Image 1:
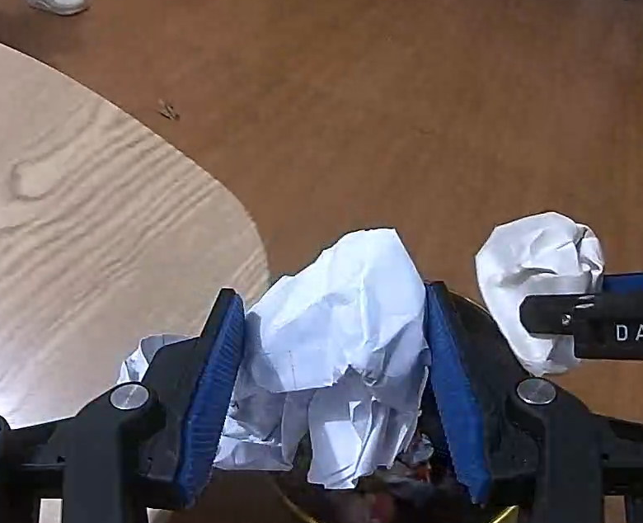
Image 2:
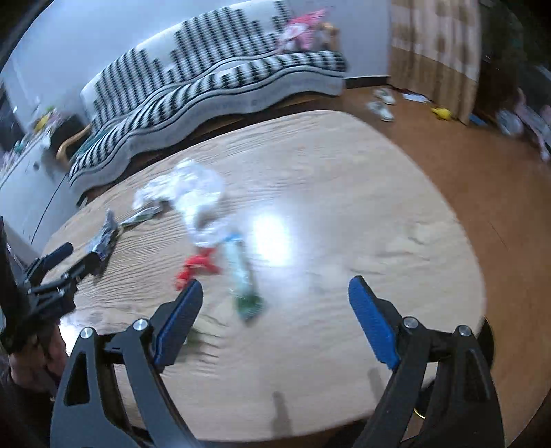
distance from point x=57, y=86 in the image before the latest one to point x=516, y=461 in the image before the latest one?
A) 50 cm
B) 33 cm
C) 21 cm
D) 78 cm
B
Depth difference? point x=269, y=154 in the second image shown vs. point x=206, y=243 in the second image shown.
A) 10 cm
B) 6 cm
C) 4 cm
A
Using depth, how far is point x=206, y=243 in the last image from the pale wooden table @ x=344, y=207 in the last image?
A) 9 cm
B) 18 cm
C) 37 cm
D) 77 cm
B
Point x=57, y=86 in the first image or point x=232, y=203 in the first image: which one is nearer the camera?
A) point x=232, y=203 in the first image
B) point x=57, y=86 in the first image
A
